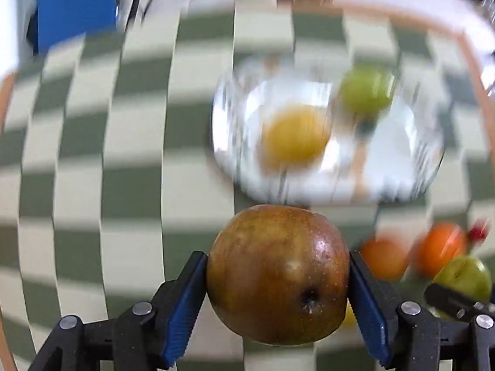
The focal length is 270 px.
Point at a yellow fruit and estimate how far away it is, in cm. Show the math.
Location: (297, 139)
Edge pixels: (260, 139), (330, 133)
Size in pixels = √((330 − 260)² + (139 − 133)²) = 70 px
Actual size ≈ 6.8 cm
Distance = focal length × actual size ÷ size in pixels = 270 × 6.8 ÷ 70 = 26.2 cm
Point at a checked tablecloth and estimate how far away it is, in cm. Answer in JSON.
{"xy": [97, 159], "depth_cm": 28.6}
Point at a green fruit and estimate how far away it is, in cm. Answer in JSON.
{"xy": [367, 89], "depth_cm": 27.1}
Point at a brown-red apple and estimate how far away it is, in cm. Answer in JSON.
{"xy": [278, 274], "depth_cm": 8.8}
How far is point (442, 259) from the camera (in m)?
0.257
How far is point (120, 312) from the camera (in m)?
0.258
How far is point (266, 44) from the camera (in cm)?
33.2
